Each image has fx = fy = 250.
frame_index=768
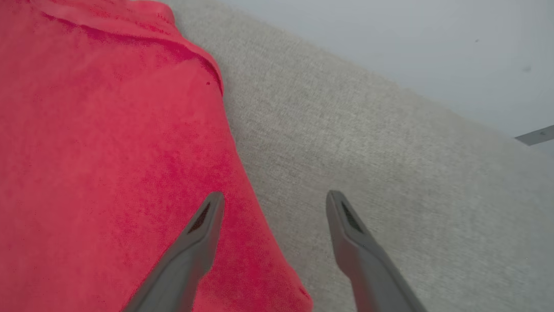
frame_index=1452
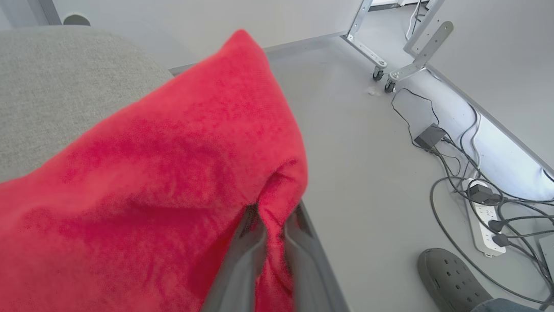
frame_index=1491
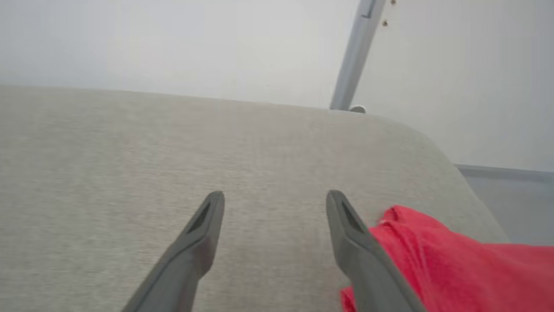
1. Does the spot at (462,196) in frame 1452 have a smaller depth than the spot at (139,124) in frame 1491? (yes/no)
no
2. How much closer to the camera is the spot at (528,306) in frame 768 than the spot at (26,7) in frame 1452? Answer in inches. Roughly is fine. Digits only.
6
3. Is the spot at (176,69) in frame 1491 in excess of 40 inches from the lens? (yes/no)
no
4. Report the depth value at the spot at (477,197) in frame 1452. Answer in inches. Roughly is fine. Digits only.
23
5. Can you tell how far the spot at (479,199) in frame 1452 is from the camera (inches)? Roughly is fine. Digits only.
23
